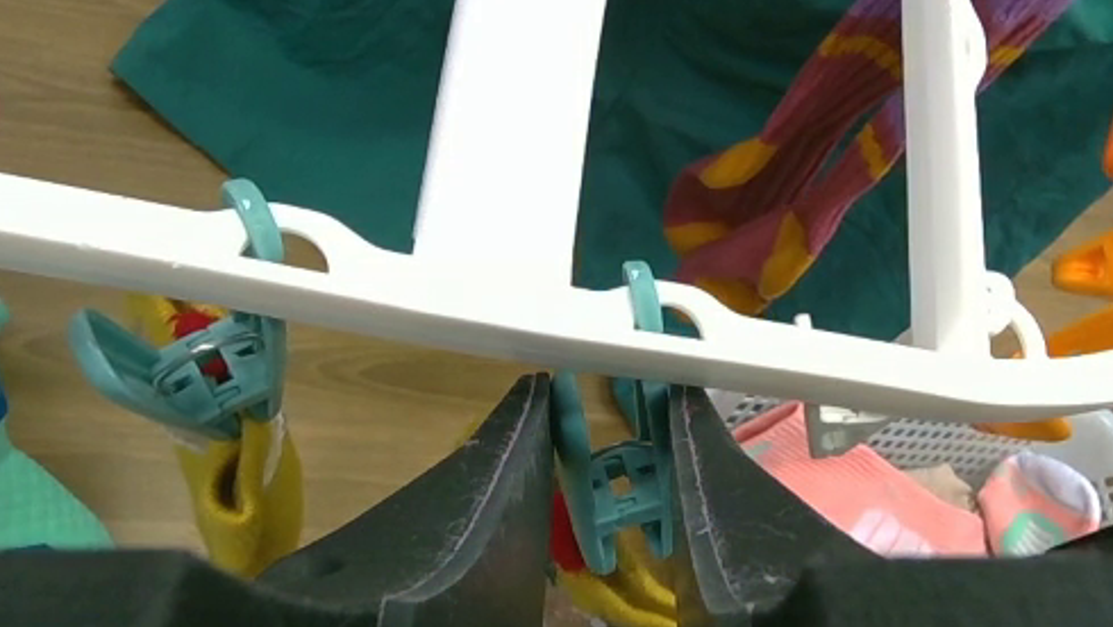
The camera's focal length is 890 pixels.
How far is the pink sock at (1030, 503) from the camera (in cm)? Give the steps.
Real span ~ 7.4 cm
Edges: (983, 522), (1087, 481)
Span in pixels = sqrt((1087 - 983)**2 + (522 - 481)**2) = 112 px
Distance = focal length * real span / span in pixels = 890 * 7.4 / 112 = 58.8 cm
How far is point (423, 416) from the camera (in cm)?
52.7
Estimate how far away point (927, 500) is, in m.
0.601
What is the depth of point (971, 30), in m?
0.170
